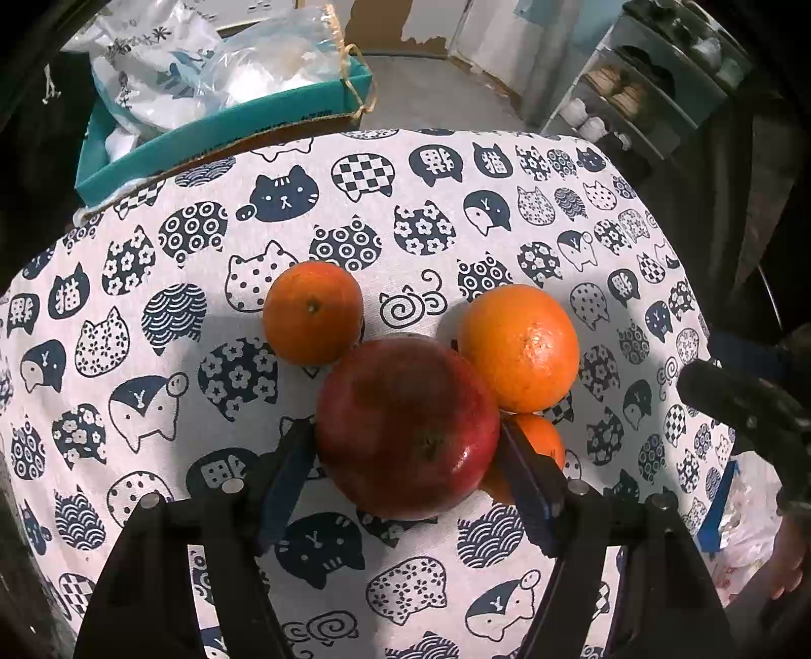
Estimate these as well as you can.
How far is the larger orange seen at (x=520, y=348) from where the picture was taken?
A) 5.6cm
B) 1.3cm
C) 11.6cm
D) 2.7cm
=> C
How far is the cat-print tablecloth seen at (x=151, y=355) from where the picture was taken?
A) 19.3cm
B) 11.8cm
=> B
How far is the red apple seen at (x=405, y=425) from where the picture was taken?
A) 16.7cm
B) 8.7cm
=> B
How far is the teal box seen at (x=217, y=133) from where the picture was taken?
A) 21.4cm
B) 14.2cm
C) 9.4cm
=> A
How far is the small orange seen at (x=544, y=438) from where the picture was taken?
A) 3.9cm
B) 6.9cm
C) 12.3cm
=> C
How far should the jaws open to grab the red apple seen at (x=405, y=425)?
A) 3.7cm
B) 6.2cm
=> B
